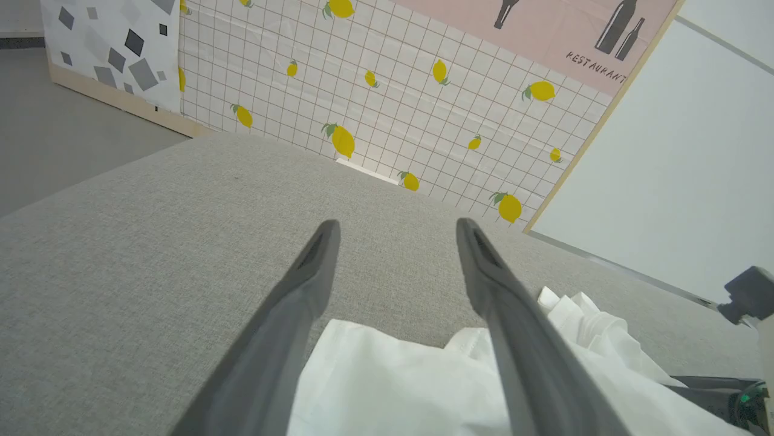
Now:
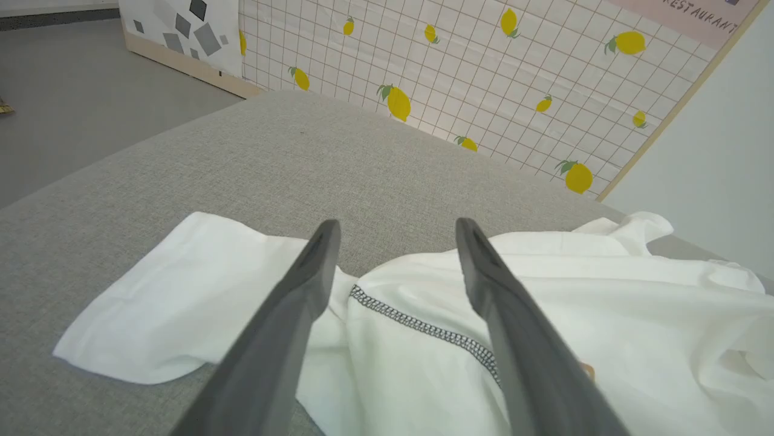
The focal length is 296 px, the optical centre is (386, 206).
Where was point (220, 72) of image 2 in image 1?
[156, 108]
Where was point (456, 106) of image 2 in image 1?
[397, 144]
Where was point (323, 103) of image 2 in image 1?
[261, 147]
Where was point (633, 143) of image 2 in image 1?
[552, 176]
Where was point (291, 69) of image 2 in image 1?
[234, 106]
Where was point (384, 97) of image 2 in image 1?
[329, 134]
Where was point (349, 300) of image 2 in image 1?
hidden
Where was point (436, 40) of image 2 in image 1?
[376, 84]
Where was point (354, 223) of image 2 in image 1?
[284, 271]
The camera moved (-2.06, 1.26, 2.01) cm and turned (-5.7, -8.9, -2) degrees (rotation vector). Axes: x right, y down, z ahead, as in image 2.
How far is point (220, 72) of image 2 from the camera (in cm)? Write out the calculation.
Match in image 1: (156, 108)
Lens distortion: small
With the camera's turn undone = (156, 108) rotated by (5.7, 8.9, 2) degrees = (219, 79)
Shift in y = 79 - 72 = 7 px, too small to triangulate
Depth by eye ≈ 106.2 cm
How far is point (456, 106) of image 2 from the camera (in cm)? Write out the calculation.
Match in image 1: (397, 144)
Lens distortion: small
With the camera's turn undone = (397, 144) rotated by (5.7, 8.9, 2) degrees = (447, 112)
Shift in x = 447 - 456 = -9 px, too small to triangulate
Depth by eye ≈ 88.0 cm
